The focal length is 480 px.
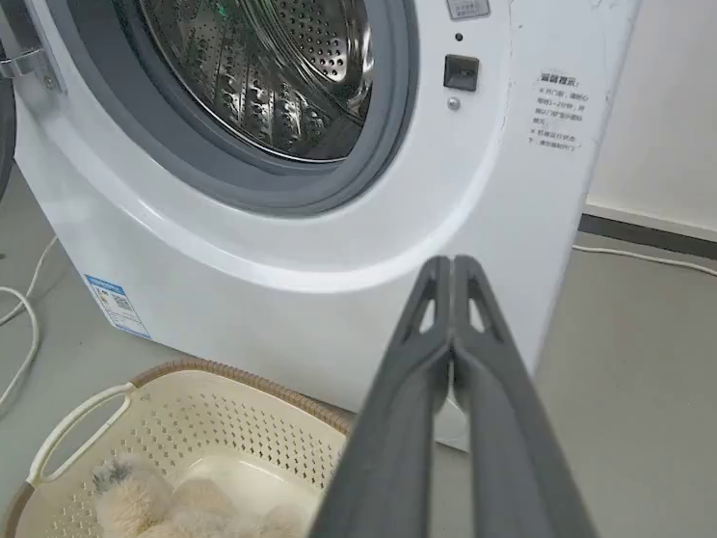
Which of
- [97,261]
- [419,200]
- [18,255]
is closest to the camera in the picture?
[419,200]

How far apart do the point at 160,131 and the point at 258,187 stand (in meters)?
0.118

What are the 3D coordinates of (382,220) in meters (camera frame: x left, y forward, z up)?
(-0.021, 0.417, 0.043)

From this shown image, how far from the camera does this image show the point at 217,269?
1.792 feet

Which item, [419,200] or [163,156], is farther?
[163,156]

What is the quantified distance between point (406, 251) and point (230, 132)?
26.8 cm

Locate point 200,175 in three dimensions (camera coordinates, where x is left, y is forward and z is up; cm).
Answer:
(15.3, 49.3, 9.3)

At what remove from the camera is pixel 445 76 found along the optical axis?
30.5 cm

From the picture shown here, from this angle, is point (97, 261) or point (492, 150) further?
point (97, 261)

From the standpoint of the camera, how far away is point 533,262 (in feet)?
1.133

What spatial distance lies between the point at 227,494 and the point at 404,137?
1.591 ft

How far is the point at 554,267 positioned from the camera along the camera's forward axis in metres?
0.340

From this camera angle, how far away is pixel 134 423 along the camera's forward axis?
559 millimetres

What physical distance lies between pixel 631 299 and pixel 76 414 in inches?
30.83

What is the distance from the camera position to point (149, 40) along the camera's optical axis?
511 millimetres

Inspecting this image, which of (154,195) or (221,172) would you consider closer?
(221,172)

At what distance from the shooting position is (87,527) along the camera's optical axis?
52.9cm

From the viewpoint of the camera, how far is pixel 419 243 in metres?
0.409

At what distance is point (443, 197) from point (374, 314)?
0.510 feet

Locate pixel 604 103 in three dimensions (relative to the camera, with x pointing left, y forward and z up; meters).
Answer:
(-0.142, 0.252, 0.097)

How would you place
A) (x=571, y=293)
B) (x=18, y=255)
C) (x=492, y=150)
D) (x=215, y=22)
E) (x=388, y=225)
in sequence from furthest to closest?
(x=18, y=255), (x=571, y=293), (x=215, y=22), (x=388, y=225), (x=492, y=150)

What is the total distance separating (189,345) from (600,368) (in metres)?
0.596

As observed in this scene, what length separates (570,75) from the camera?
25.1 cm
